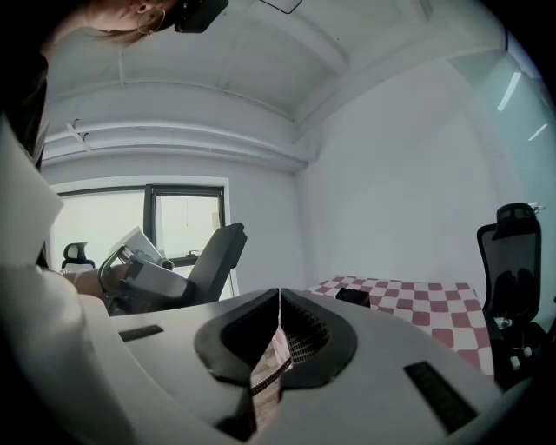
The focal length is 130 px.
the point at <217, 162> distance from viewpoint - 144.9 cm
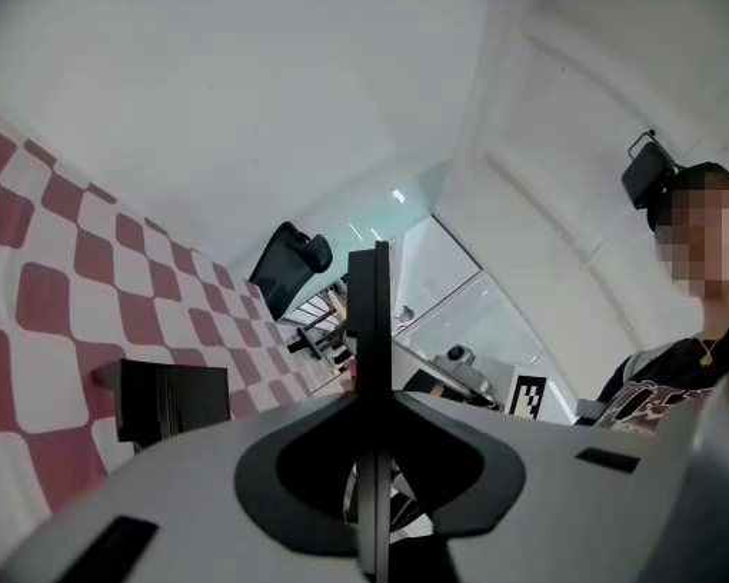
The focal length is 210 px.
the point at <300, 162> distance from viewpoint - 101.1 cm
